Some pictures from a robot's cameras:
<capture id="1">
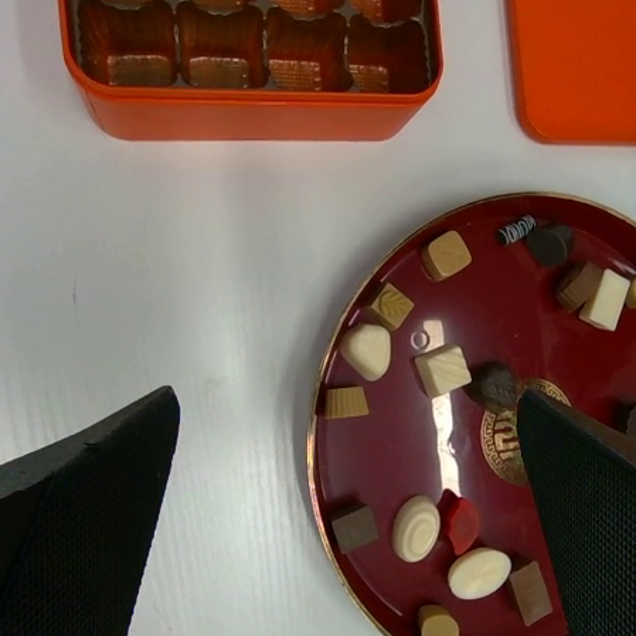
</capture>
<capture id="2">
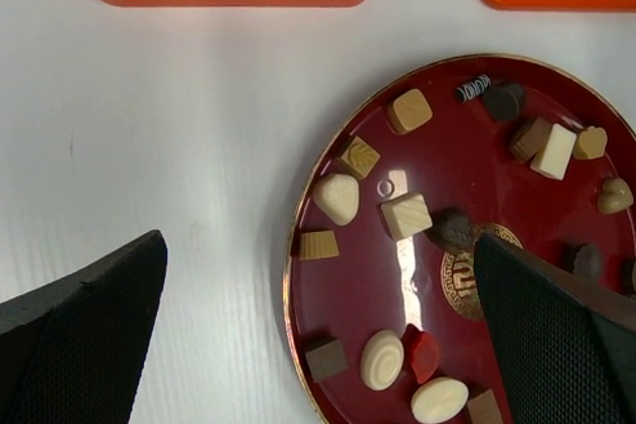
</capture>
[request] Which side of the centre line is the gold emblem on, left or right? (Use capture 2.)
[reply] Right
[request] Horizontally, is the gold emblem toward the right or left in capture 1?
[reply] Right
